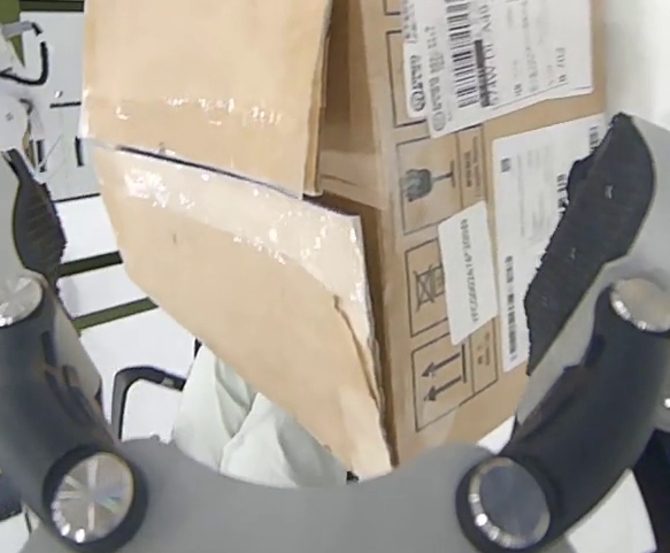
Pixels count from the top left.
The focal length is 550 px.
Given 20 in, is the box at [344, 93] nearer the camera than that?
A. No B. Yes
B. Yes
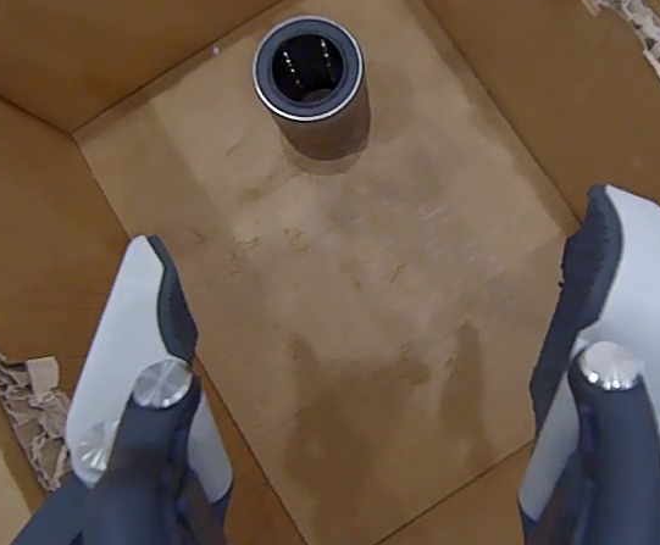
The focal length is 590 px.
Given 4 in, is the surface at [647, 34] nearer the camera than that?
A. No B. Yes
A. No
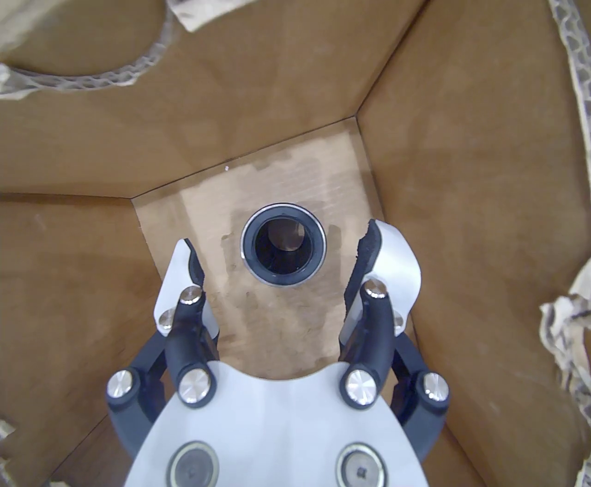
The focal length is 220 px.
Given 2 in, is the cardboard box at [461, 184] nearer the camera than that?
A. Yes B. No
B. No
